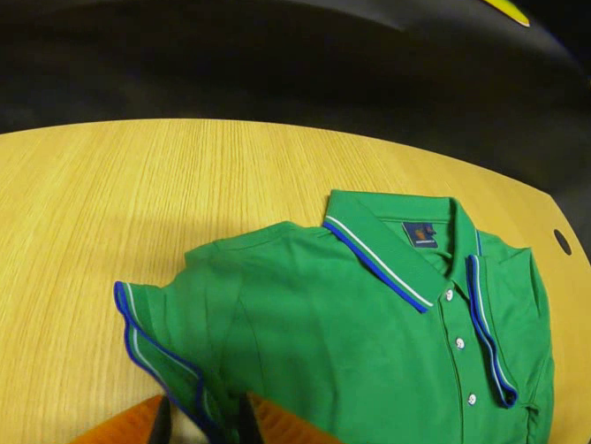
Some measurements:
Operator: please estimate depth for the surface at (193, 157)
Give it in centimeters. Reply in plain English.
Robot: 23.9 cm.
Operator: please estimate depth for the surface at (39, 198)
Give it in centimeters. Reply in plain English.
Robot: 16.5 cm.
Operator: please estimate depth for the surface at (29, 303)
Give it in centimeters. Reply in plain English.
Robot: 11.5 cm.
